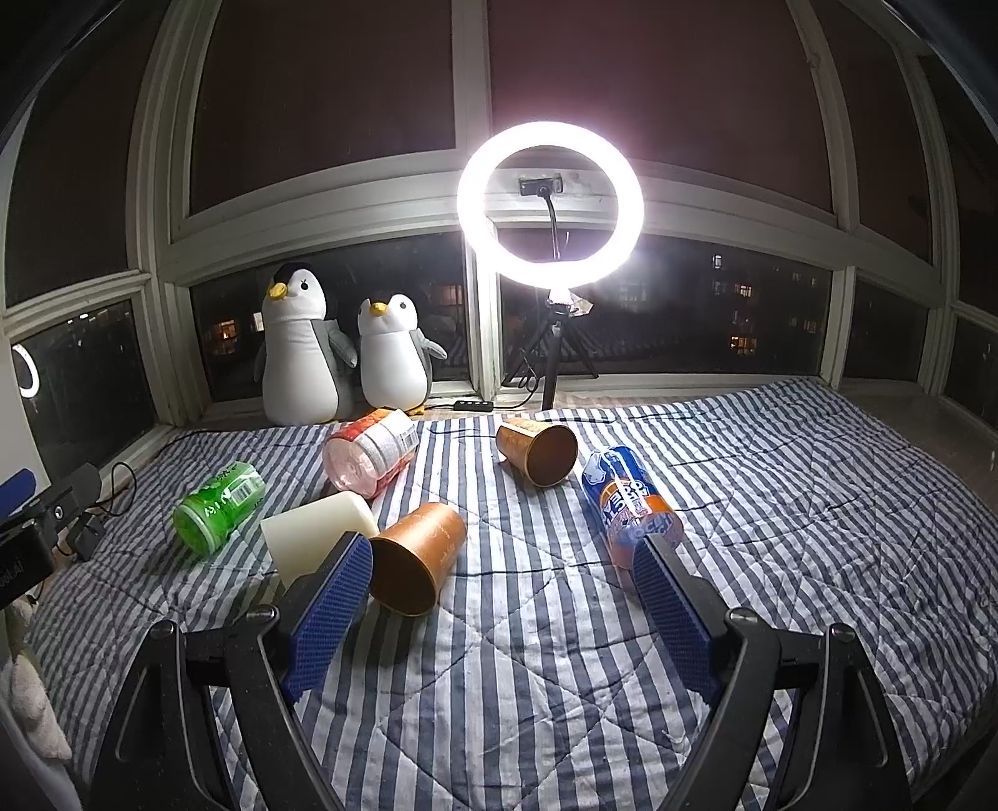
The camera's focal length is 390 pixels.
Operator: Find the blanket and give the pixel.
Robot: x=499, y=674
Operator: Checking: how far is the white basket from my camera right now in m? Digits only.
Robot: not in the image
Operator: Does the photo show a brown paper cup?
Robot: yes
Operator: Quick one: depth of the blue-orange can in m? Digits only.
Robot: 0.305
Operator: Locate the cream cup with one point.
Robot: x=315, y=537
